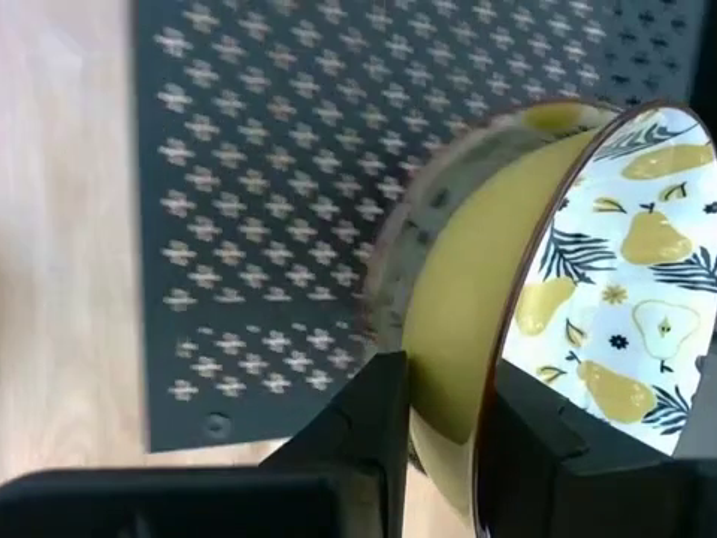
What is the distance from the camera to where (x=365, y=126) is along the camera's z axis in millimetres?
168

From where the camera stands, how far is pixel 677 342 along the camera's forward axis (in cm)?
14.2

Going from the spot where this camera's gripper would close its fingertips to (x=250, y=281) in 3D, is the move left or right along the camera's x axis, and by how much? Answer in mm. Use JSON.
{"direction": "left", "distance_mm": 52}

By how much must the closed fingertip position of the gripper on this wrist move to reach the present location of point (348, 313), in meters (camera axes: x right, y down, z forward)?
(-0.019, -0.004, 0.069)

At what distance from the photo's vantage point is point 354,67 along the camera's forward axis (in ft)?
0.538

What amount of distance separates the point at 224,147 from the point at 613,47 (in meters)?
0.156

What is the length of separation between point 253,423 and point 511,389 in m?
0.122

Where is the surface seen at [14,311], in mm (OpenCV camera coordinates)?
(-191, 24, 276)

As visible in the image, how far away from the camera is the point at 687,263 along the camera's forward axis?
0.452ft

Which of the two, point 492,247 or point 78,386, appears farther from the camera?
point 78,386

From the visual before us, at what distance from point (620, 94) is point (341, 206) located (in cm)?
12.6

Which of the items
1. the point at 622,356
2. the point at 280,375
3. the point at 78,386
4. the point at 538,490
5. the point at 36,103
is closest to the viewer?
the point at 538,490

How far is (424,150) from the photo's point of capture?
0.574ft

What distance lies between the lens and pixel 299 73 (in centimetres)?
15.9

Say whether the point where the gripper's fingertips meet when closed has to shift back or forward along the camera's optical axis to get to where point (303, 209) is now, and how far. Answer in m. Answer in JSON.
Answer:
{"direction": "forward", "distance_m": 0.058}

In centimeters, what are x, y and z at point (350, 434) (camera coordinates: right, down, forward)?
(-0.1, 2.2, 6.5)

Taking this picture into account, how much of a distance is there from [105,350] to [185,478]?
293 millimetres

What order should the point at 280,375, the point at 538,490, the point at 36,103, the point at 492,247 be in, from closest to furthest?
the point at 538,490 → the point at 492,247 → the point at 280,375 → the point at 36,103

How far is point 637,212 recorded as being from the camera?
0.134 metres

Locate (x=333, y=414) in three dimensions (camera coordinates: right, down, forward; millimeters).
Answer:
(-4, 22, 72)

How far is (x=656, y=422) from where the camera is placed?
0.140 m

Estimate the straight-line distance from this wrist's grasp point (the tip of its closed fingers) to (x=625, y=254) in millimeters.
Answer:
77

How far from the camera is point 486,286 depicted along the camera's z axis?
83 millimetres

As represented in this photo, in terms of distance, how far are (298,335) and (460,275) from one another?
0.316 feet

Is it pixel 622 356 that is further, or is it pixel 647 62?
pixel 647 62

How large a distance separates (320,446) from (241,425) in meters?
0.123

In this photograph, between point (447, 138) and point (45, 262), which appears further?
point (45, 262)
